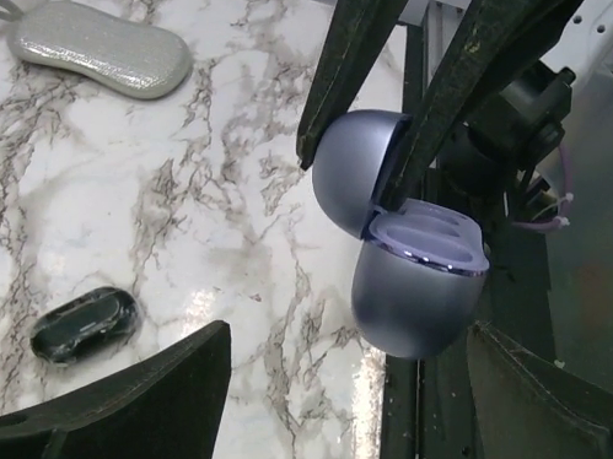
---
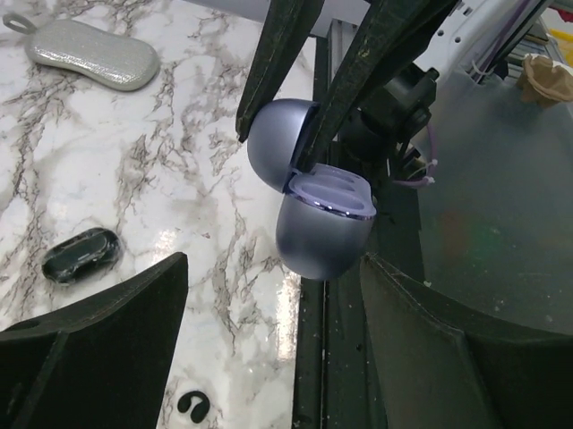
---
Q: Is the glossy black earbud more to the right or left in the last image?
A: Left.
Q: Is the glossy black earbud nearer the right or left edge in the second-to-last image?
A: Left.
